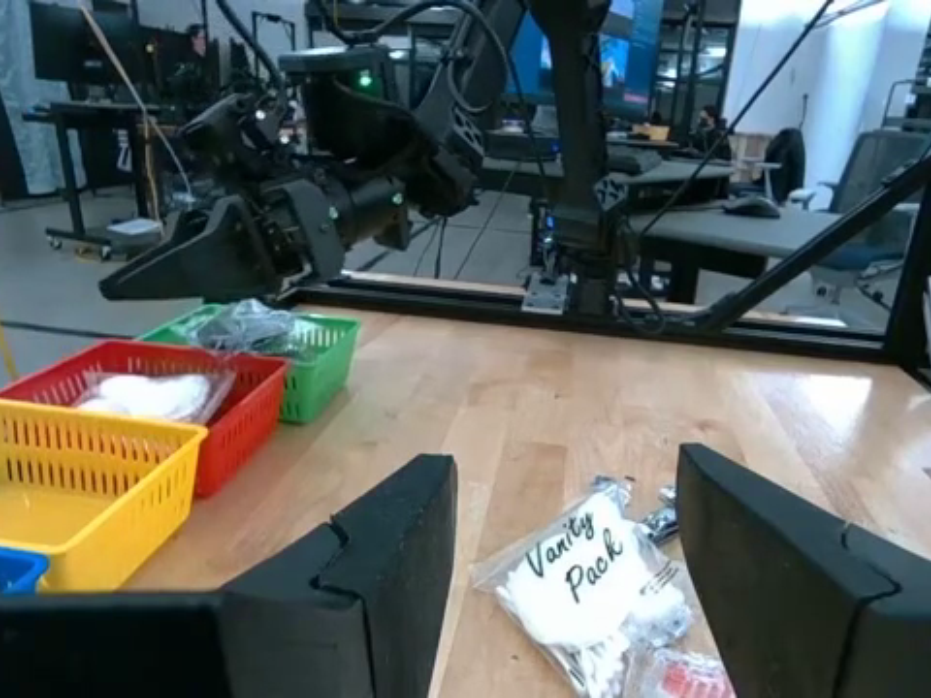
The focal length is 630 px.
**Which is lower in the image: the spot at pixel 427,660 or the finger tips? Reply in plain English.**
The spot at pixel 427,660 is lower in the image.

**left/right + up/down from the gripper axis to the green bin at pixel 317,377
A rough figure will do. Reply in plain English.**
In the end effector's frame, pointing the fingers straight at the green bin at pixel 317,377 calls for a shift of 16cm left and 12cm down.

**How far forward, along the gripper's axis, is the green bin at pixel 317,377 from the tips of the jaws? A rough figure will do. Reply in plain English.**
Along where the gripper points, the separation between its tips and the green bin at pixel 317,377 is 35cm.

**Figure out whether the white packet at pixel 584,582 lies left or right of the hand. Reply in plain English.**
Horizontally, the white packet at pixel 584,582 is offset from the gripper to the right.

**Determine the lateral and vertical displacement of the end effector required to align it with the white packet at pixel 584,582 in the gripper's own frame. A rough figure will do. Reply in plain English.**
The sideways and vertical offset from the gripper's axis to the white packet at pixel 584,582 is 3cm right and 15cm down.

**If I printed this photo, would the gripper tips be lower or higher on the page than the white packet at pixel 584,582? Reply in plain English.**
In the photo, the gripper tips appear higher than the white packet at pixel 584,582.

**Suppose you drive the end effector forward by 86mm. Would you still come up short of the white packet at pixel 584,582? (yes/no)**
Yes.

